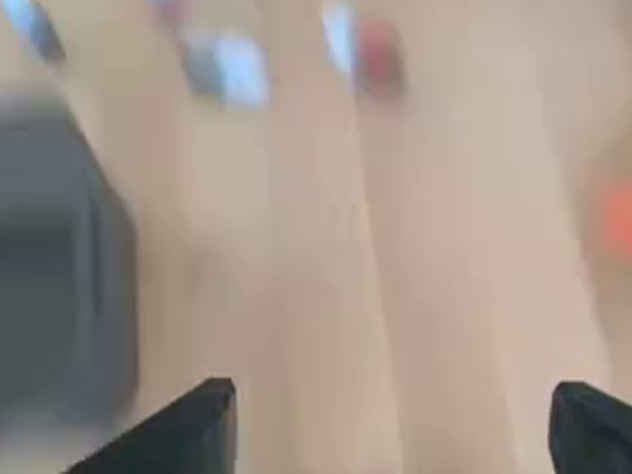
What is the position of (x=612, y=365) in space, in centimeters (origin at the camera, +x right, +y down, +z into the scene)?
(12.7, 5.5, 31.4)

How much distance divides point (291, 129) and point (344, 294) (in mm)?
94

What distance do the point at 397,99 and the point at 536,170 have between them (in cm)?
7.9

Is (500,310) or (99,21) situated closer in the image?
(500,310)

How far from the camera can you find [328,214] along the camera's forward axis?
14.39 inches

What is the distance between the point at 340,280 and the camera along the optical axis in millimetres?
351

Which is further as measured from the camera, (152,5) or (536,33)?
(152,5)

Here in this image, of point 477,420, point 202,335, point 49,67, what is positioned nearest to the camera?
point 477,420

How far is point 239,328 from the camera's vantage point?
35.0 cm

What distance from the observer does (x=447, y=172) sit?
36.4 cm

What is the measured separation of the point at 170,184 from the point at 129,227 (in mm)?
31

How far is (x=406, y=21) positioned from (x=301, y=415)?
0.699 feet

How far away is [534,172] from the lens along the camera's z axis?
0.356m

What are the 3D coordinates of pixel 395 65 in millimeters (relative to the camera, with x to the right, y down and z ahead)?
(41, -88, 392)

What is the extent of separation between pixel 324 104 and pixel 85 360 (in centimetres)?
17.4

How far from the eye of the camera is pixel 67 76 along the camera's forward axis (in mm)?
424

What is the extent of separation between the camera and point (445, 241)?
1.149ft

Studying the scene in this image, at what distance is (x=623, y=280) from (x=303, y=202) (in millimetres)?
153

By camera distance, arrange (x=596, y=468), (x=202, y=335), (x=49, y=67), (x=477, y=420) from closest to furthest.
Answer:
(x=596, y=468), (x=477, y=420), (x=202, y=335), (x=49, y=67)

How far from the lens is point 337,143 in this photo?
1.247 ft

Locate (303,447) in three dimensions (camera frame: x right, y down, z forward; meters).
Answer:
(-0.005, 0.093, 0.323)

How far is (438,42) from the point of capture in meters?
0.393

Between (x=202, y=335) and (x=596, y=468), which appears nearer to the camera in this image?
(x=596, y=468)
